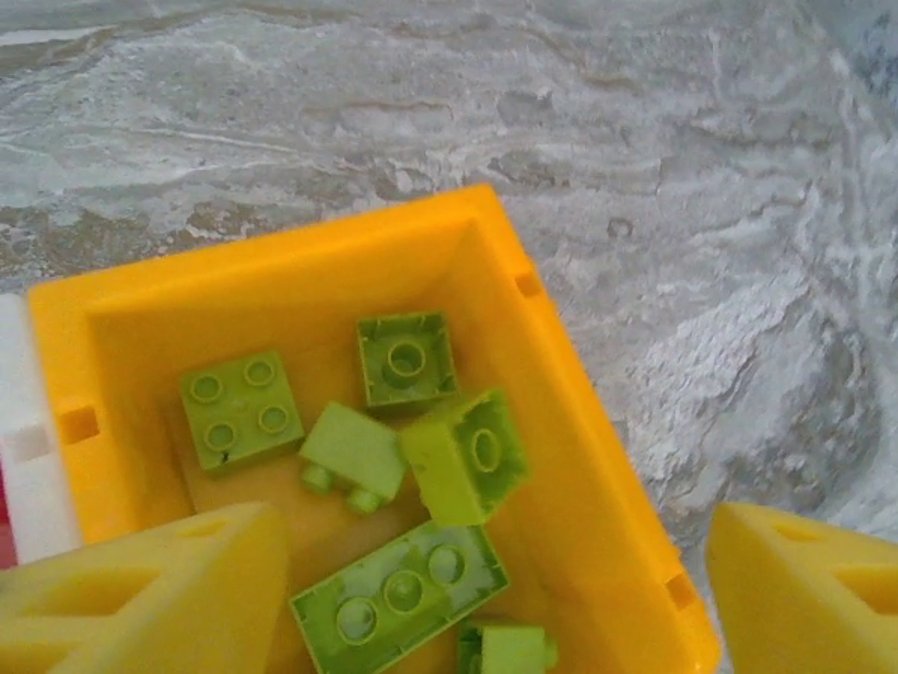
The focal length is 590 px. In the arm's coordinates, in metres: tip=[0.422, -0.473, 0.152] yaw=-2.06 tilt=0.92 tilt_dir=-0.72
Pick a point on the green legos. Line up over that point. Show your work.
Green legos: at (399, 592)
Spot straight below the gripper: (394, 561)
Error right in the picture ≈ 0.002 m
Error up in the picture ≈ -0.009 m
Picture right, in the arm's axes = (cos(yaw), sin(yaw)) = (cos(-2.06), sin(-2.06)) = (-0.470, -0.883)
Picture up, in the arm's axes = (-sin(yaw), cos(yaw)) = (0.883, -0.470)
Move = error right × picture right + error up × picture up = 0.002 × (-0.470, -0.883) + (-0.009) × (0.883, -0.470) = (-0.009, 0.002) m
New position = tip + move = (0.422, -0.473) + (-0.009, 0.002) = (0.413, -0.471) m
Distance to move = √((-0.009)² + 0.002²) = 0.009 m
Lined up to begin with (within 0.02 m)? 0.009 < 0.02, so yes
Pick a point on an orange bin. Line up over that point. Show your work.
Orange bin: at (581, 435)
Spot straight below the gripper: (394, 561)
Error right in the picture ≈ 0.038 m
Error up in the picture ≈ 0.031 m
Picture right, in the arm's axes = (cos(yaw), sin(yaw)) = (cos(-2.06), sin(-2.06)) = (-0.470, -0.883)
Picture up, in the arm's axes = (-sin(yaw), cos(yaw)) = (0.883, -0.470)
Move = error right × picture right + error up × picture up = 0.038 × (-0.470, -0.883) + 0.031 × (0.883, -0.470) = (0.010, -0.048) m
New position = tip + move = (0.422, -0.473) + (0.010, -0.048) = (0.432, -0.521) m
Distance to move = √(0.010² + (-0.048)²) = 0.049 m
Lined up to begin with (within 0.02 m)? 0.049 ≥ 0.02, so no
